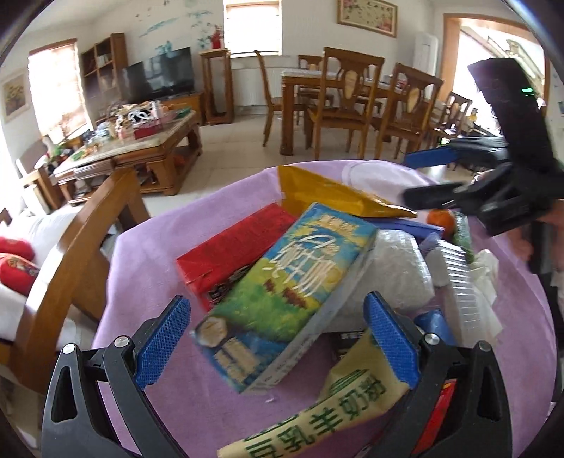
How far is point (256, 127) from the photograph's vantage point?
8.199 ft

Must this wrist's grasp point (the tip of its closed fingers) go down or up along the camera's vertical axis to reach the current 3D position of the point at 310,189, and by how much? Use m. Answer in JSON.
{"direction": "up", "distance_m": 0.070}

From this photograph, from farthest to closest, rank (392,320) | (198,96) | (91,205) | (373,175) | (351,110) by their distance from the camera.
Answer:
(198,96)
(351,110)
(91,205)
(373,175)
(392,320)

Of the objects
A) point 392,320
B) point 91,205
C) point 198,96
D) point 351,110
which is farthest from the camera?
point 198,96

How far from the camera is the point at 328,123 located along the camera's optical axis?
4.792ft

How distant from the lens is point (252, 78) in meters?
2.544

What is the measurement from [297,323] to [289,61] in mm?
3535

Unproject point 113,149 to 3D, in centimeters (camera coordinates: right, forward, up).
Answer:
(-121.7, 118.7, 64.5)

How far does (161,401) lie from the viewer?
9.5 cm

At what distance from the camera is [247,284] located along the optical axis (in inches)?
4.03

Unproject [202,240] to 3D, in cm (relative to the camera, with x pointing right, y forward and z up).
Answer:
(-6.7, 18.9, -0.4)

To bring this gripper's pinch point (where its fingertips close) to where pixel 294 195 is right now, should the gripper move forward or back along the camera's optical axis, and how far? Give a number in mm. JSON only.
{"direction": "forward", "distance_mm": 31}

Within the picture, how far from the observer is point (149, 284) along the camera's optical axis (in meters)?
0.154

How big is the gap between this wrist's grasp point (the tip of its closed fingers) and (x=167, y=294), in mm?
87

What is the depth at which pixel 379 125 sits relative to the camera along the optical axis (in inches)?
58.42

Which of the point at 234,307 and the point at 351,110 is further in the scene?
the point at 351,110

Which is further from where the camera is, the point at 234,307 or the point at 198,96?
the point at 198,96

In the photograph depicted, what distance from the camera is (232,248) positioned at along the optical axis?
4.63 inches

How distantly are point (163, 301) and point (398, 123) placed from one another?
193.3cm

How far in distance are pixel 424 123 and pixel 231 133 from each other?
2.084 meters

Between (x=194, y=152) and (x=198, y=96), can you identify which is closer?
(x=194, y=152)

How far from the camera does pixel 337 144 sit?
2.140 m

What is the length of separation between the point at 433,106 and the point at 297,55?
219.5 cm

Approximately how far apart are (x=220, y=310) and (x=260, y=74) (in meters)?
3.373

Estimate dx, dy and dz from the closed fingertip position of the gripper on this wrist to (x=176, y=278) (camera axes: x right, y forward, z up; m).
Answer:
(-0.080, 0.030, 0.000)

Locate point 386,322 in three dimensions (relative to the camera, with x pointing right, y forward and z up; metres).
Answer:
(0.049, 0.083, -0.039)

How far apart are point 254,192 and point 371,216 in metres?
0.131
